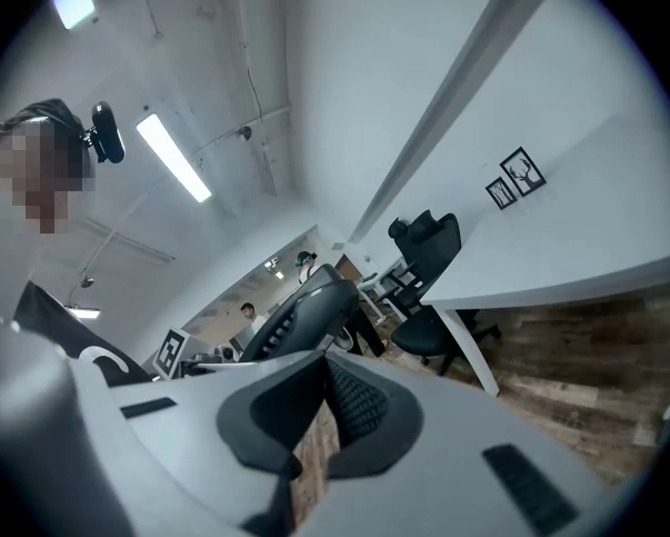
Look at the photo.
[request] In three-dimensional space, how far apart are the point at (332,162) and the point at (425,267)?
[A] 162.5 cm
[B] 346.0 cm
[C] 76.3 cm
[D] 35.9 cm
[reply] A
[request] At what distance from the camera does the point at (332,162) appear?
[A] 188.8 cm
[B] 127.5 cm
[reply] A
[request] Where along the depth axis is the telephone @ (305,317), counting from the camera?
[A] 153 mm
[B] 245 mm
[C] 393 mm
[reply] A
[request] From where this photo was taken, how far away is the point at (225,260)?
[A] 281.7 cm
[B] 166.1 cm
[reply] A
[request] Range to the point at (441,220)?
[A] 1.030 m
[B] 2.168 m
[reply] A
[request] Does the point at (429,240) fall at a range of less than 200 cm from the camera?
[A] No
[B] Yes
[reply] B
